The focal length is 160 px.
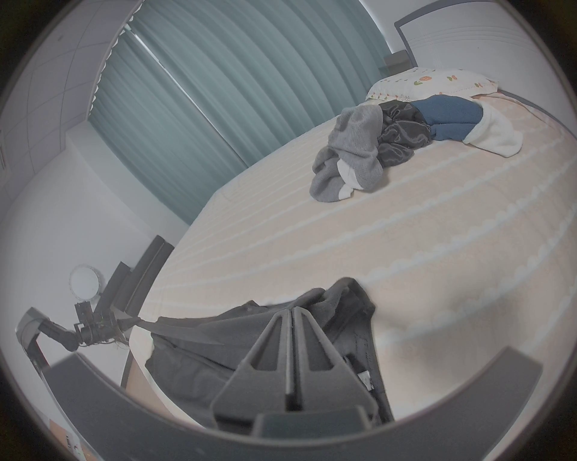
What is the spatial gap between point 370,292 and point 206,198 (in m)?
2.077

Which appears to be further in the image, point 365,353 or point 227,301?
point 227,301

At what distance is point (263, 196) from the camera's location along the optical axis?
0.568m

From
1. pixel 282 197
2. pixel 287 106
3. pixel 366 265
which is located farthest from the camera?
pixel 287 106

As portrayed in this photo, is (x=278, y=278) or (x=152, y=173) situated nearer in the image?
(x=278, y=278)

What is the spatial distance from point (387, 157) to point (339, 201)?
0.146 metres

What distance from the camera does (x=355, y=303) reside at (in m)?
0.160

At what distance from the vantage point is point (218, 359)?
203 millimetres

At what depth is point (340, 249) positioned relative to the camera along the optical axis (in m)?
0.234

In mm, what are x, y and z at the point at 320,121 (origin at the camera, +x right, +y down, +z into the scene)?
(257, -860, 1056)

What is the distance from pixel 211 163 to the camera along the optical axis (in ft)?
4.714

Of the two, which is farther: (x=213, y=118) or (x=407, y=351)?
(x=213, y=118)

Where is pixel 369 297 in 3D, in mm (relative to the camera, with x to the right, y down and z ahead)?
(98, 81, 165)

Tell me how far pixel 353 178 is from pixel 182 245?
1.043 metres

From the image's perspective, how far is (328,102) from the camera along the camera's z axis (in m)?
0.945

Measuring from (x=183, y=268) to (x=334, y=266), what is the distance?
2.185 ft

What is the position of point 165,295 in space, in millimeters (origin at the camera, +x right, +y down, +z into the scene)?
(-534, 282, 540)

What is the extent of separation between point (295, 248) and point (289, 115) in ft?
3.931

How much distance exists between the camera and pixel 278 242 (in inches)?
13.17

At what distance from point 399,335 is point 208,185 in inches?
78.01

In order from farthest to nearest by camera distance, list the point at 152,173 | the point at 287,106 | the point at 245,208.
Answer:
the point at 152,173, the point at 287,106, the point at 245,208

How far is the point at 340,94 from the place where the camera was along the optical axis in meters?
0.896

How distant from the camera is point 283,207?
42.2 centimetres
